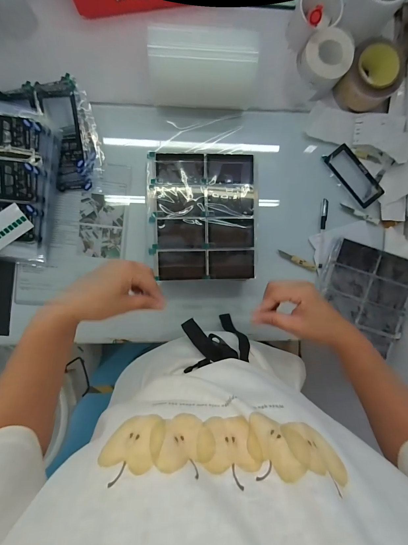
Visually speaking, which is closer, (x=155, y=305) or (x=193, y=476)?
(x=193, y=476)

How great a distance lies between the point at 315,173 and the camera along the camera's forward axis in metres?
0.555

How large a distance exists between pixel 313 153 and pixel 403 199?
0.221 meters

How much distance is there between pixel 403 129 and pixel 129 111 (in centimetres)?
57.2

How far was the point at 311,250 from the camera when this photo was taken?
1.862 ft

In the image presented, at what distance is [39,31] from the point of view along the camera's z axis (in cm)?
50.6

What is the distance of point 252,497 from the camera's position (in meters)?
0.165

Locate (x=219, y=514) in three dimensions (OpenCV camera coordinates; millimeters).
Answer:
(9, 143, 150)

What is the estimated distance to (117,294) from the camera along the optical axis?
0.306m

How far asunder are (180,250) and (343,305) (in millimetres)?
371

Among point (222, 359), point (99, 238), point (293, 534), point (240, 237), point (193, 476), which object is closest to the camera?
point (293, 534)

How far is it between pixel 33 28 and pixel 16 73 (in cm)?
9.1

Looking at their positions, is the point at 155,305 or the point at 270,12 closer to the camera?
the point at 155,305

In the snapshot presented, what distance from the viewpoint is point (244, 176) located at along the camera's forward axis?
1.506 feet

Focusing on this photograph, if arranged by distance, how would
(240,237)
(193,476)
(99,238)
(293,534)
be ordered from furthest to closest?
1. (99,238)
2. (240,237)
3. (193,476)
4. (293,534)

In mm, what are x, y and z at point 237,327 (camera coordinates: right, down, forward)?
(77, 126, 581)

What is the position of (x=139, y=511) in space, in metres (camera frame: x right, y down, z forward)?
(-0.040, 0.148, 0.158)

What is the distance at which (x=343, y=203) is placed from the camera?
0.551m

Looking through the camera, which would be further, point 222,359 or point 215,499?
point 222,359

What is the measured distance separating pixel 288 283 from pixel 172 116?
0.436m

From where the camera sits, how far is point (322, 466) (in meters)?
0.176

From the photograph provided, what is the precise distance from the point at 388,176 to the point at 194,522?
67.5 cm

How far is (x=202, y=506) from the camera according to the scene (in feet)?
0.508
